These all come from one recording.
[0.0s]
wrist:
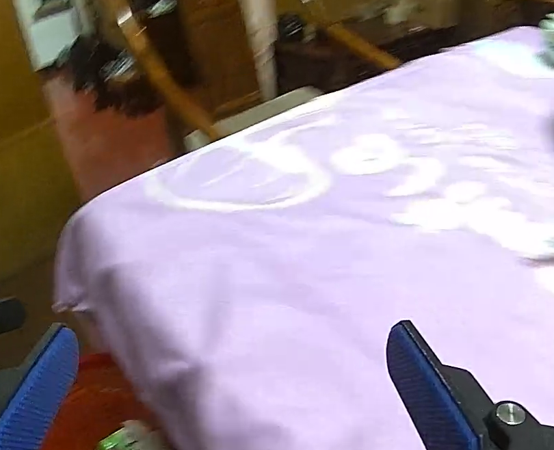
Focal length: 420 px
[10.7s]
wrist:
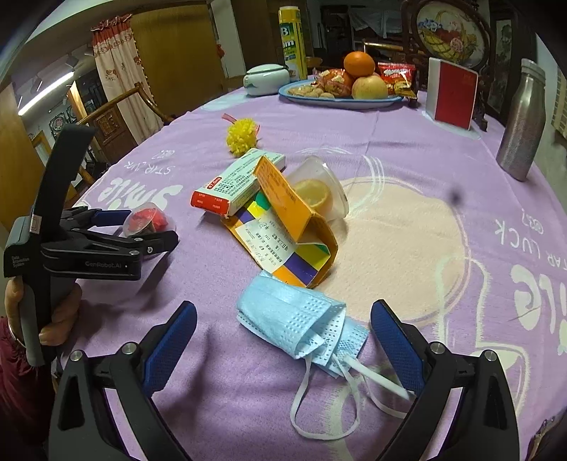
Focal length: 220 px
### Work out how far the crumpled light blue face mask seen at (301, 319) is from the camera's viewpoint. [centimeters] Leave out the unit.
9.0

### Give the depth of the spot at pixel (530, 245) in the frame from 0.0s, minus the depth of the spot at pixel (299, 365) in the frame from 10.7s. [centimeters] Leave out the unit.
14.6

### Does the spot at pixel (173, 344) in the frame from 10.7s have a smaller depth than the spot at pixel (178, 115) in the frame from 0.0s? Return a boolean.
True

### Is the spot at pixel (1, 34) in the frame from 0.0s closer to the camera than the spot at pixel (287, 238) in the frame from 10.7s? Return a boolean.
False

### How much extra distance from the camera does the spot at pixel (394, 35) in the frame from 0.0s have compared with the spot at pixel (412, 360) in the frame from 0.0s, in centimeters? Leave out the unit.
181.9

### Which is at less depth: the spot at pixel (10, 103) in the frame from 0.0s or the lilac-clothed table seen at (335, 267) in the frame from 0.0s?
lilac-clothed table seen at (335, 267) in the frame from 0.0s

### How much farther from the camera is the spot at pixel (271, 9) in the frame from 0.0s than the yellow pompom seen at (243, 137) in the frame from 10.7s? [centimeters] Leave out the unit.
157.9

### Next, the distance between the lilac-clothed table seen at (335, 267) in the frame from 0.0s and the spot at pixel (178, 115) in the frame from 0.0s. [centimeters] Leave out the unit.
62.0

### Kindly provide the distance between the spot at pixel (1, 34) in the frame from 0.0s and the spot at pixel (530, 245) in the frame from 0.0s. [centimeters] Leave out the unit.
160.5

